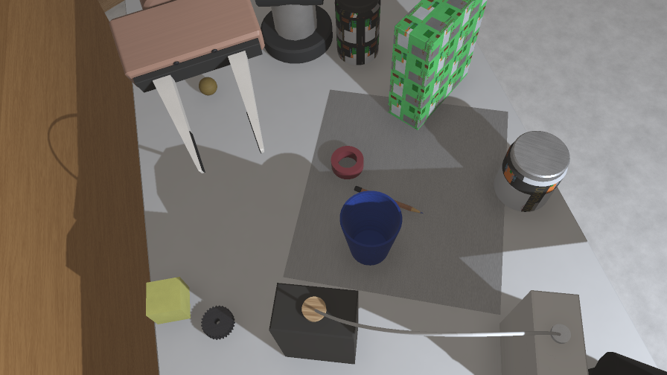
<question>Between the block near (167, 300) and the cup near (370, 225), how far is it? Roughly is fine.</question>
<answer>307 millimeters.</answer>
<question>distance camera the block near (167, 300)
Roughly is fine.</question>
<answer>700 millimeters.</answer>
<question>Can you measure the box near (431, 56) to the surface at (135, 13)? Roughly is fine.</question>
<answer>420 millimeters.</answer>
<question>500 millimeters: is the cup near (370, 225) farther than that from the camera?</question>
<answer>Yes.</answer>
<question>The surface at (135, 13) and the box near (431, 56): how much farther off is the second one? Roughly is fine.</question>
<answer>283 millimeters.</answer>
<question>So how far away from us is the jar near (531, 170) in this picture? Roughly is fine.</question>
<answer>707 millimeters.</answer>
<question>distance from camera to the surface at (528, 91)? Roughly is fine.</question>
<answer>1749 millimeters.</answer>
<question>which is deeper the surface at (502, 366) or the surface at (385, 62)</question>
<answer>The surface at (385, 62).</answer>
